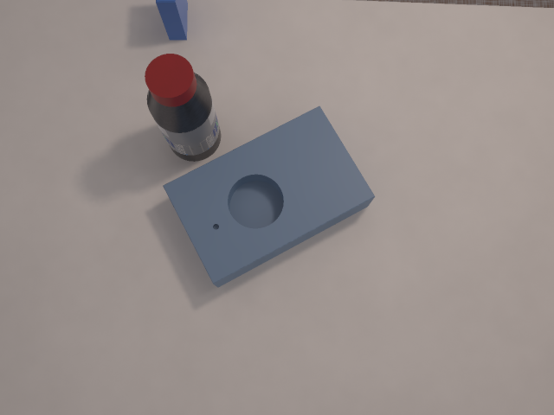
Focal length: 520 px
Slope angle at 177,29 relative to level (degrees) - 90°
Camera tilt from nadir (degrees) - 14°
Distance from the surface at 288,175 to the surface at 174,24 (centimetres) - 15.7 centimetres
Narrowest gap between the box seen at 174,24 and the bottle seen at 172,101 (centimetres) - 6.5 centimetres
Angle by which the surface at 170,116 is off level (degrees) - 68°
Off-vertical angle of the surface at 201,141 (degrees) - 0°
